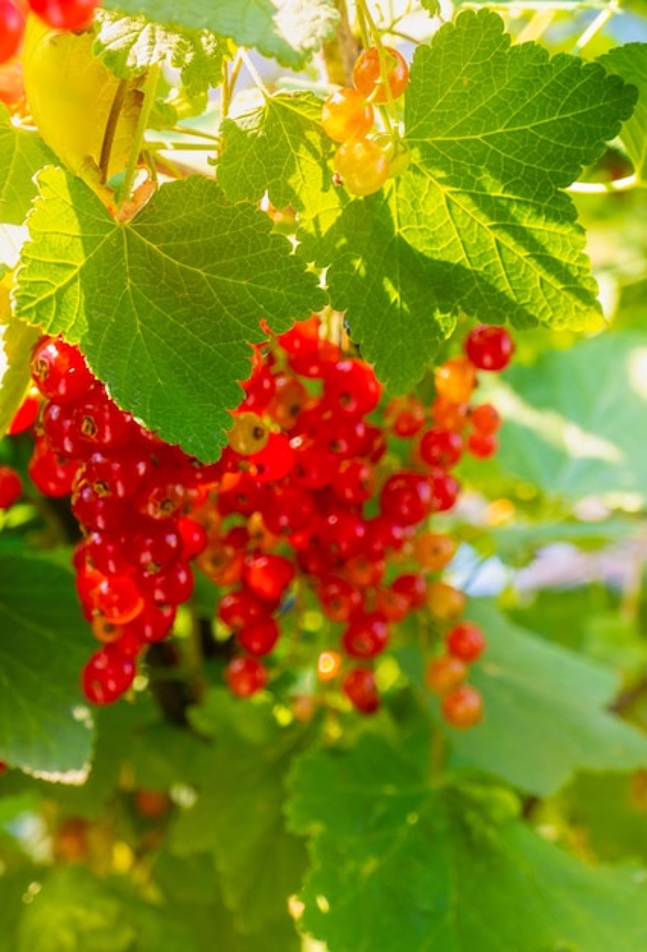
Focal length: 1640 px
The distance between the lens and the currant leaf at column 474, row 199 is 0.27 m.
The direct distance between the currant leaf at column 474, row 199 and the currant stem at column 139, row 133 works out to 0.06 m.
